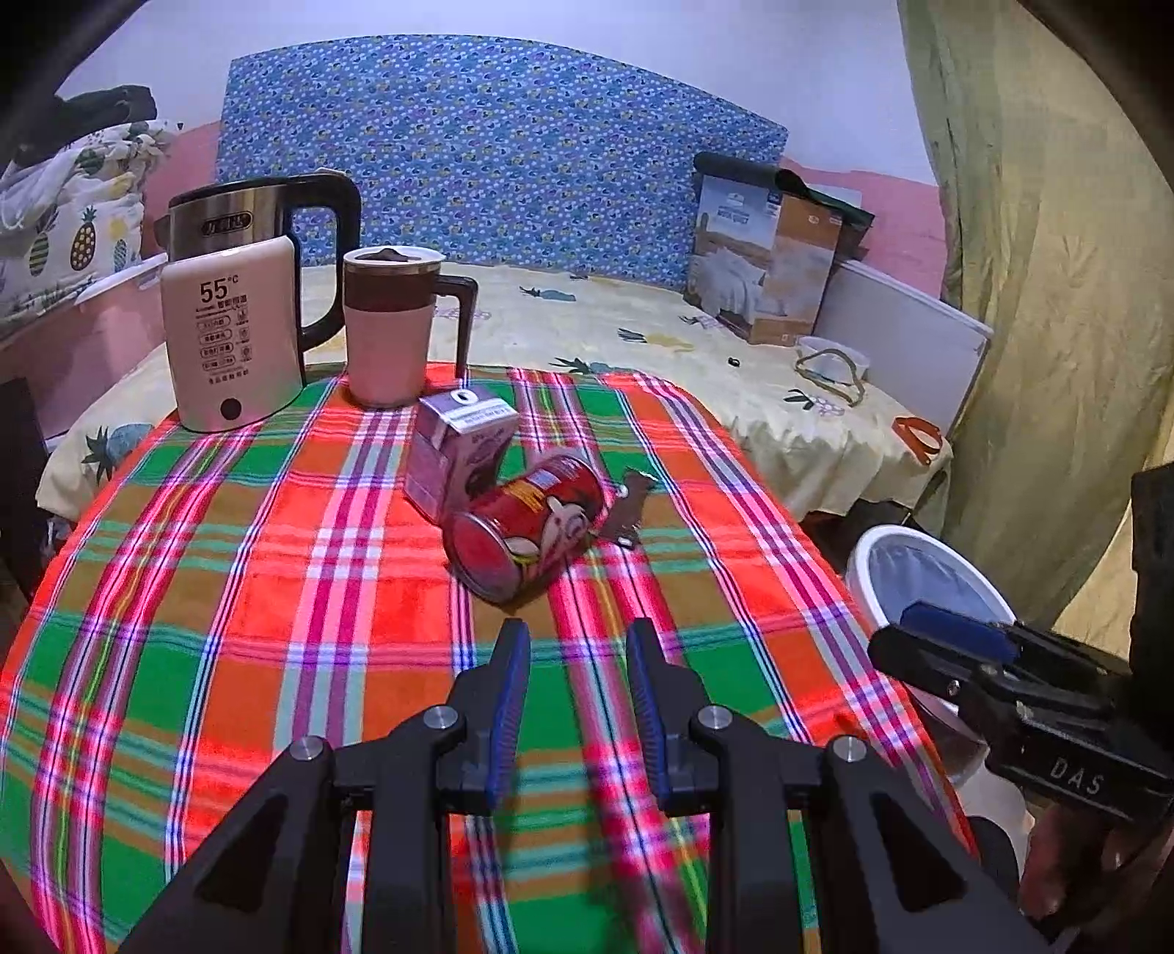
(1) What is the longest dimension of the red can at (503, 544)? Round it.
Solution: roughly 10 centimetres
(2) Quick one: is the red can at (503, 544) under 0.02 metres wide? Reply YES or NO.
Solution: NO
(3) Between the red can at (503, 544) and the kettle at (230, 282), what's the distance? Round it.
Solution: roughly 31 centimetres
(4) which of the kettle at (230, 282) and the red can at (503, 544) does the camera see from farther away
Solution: the kettle
